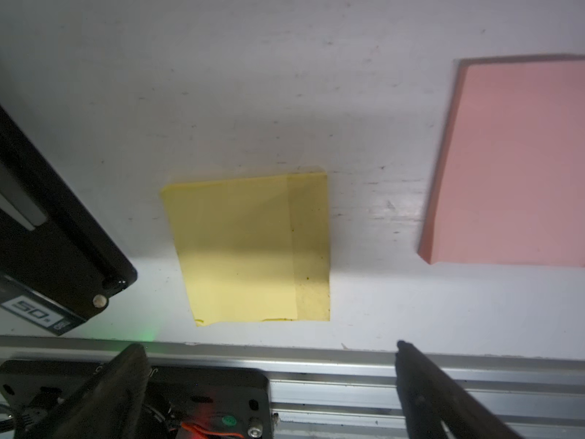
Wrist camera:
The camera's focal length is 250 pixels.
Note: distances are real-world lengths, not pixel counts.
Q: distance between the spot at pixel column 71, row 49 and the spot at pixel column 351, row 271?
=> 0.16 metres
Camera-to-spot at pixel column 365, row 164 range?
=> 0.11 metres
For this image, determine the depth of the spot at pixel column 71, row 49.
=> 0.09 metres
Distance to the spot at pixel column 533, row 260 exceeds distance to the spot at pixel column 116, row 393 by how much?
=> 0.06 metres
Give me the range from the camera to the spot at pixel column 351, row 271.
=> 0.13 metres
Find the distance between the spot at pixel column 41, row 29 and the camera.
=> 0.09 metres
